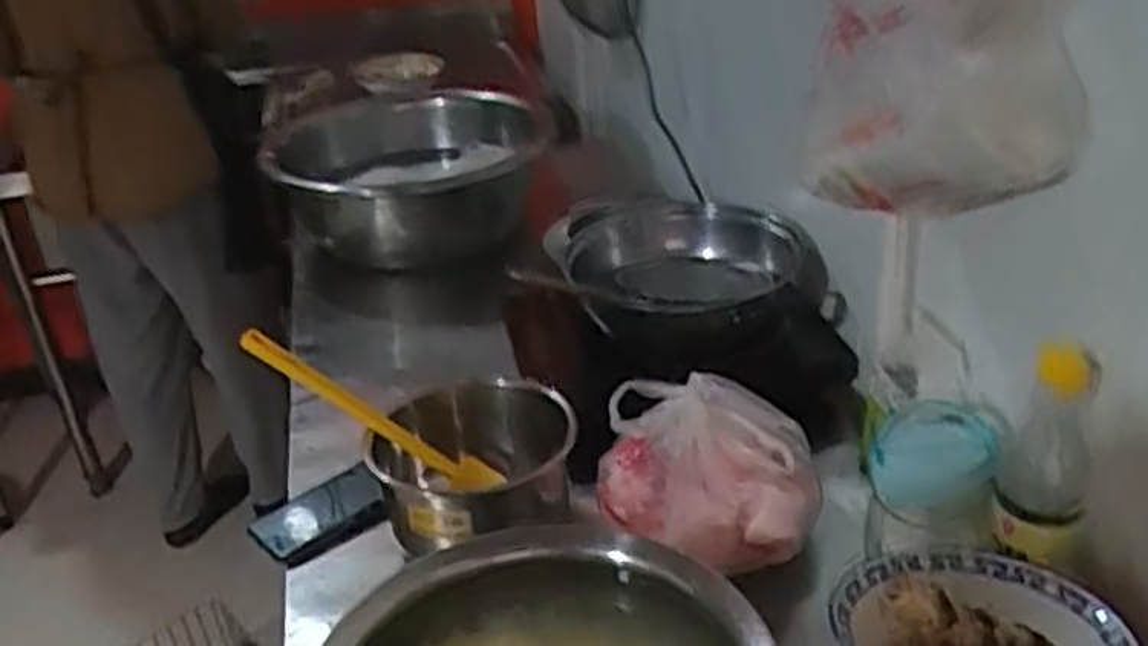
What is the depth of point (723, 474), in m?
0.88
